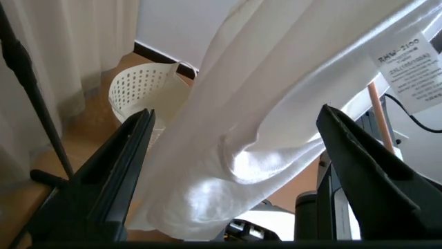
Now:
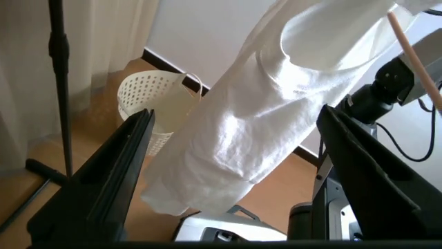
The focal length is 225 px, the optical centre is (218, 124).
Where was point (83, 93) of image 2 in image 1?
[76, 97]
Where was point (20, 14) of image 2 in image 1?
out of view
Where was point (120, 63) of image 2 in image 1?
[112, 61]
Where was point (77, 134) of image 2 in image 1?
[77, 139]
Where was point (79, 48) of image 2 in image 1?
[60, 51]
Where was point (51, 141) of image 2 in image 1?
[53, 149]
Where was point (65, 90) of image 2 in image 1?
[40, 101]
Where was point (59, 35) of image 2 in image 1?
[13, 44]
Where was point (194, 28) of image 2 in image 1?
[181, 12]
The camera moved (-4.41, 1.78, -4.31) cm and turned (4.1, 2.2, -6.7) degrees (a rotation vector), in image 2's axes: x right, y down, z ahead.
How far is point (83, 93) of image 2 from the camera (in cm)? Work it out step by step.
In image 1: (76, 97)
Lens distortion: small
With the camera's turn undone = (76, 97) rotated by (-4.1, -2.2, 6.7) degrees = (68, 96)
Shift in x = 68 − 83 = -15 px
Pixels from centre = 68 − 218 = -150 px
Depth = (focal length × move right − pixels from centre × move ahead) / shift = (225 × (-4.41) − (-150) × (-4.31)) / (-15) = (-992.25 − 646.5) / (-15) = -1638.75 / (-15) = 109.2 cm
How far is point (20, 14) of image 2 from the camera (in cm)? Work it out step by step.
In image 1: out of view, so can't triangulate
Depth ≈ 56.0 cm
